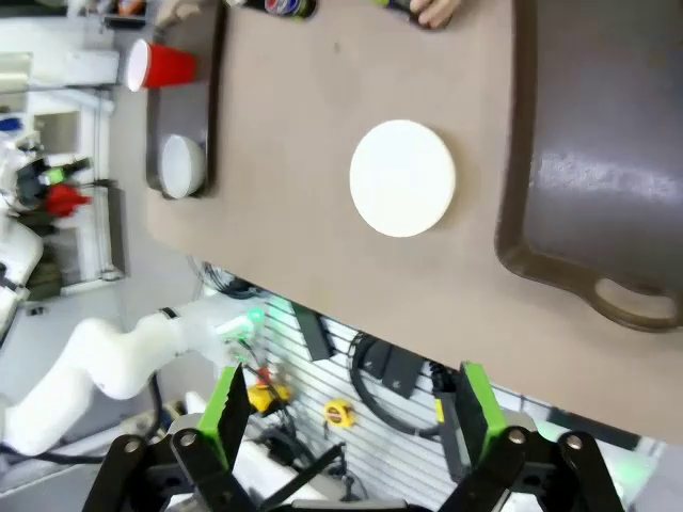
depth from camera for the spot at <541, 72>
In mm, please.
291 millimetres.

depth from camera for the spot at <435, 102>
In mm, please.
370 millimetres.

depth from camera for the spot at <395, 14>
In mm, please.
373 millimetres.

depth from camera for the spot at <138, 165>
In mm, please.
2934 millimetres.

